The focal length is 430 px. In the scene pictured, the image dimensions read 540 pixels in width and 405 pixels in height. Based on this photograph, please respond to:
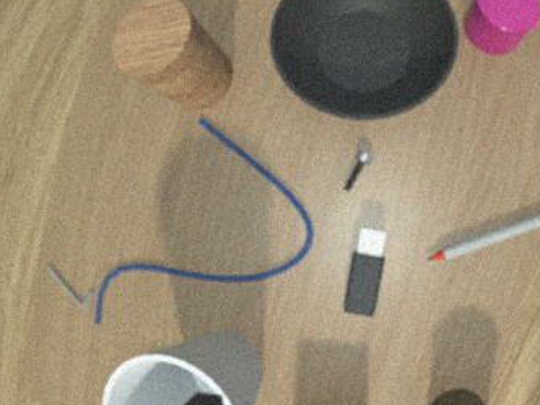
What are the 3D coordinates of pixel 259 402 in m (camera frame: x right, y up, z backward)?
(-0.012, -0.150, -0.306)

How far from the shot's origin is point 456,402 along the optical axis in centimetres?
25.0

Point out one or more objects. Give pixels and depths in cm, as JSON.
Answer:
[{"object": "cup", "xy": [176, 384], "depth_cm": 29.1}, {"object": "bolt", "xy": [357, 169], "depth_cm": 29.0}, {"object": "pen", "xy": [496, 235], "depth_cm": 26.6}, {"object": "bowl", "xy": [363, 38], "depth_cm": 29.8}, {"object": "plug", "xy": [365, 274], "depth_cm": 27.5}]

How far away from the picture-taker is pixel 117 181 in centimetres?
33.9

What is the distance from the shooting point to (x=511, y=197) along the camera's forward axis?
27.3 cm

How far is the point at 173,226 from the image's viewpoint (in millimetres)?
326

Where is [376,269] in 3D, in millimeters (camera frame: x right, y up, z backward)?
(69, -43, -273)

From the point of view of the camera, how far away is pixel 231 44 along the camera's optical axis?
0.324 metres

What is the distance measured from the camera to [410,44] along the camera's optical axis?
290mm

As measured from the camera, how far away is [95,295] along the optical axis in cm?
34.1

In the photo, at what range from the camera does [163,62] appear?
0.240 metres
